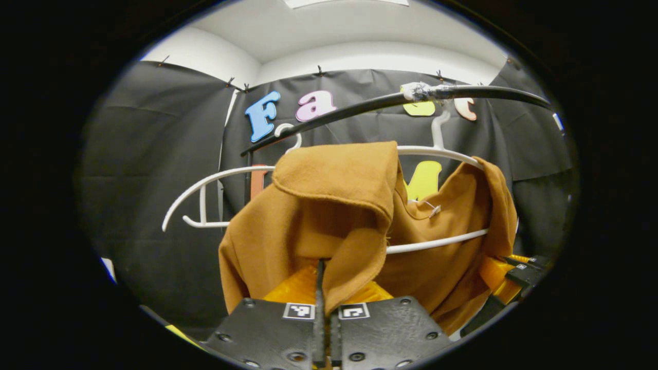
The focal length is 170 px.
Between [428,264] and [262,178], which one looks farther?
[262,178]

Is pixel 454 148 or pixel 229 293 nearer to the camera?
pixel 229 293

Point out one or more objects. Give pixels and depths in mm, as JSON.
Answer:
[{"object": "brown garment", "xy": [329, 205], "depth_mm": 101}]

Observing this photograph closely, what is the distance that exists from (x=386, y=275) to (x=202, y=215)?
22.1 cm

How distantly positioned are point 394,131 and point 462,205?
2.026 feet

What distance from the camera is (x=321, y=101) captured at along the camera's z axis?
2.500 ft

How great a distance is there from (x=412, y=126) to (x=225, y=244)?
0.790m

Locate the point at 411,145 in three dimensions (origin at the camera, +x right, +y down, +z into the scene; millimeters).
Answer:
(359, -211, 626)

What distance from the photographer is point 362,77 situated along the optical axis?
0.716m

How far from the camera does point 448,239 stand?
126 millimetres

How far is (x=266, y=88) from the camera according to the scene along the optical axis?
85.4 centimetres

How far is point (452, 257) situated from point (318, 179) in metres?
0.182

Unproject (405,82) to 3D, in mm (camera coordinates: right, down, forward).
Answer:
(419, -649, 644)

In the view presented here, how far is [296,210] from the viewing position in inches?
4.04

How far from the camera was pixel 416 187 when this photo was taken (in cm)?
58.9

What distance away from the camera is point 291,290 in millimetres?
79

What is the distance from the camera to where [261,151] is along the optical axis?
824 mm
